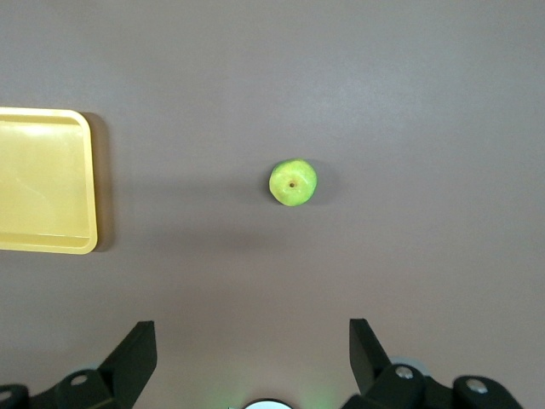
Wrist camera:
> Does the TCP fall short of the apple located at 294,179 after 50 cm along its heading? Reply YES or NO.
NO
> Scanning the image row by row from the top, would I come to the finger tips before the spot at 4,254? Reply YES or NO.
NO
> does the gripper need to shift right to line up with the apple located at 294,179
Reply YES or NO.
YES
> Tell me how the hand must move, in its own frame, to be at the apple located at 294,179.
4.5 cm to the right; 6.0 cm up; 36.2 cm forward
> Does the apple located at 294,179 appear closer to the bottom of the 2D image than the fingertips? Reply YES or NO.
NO
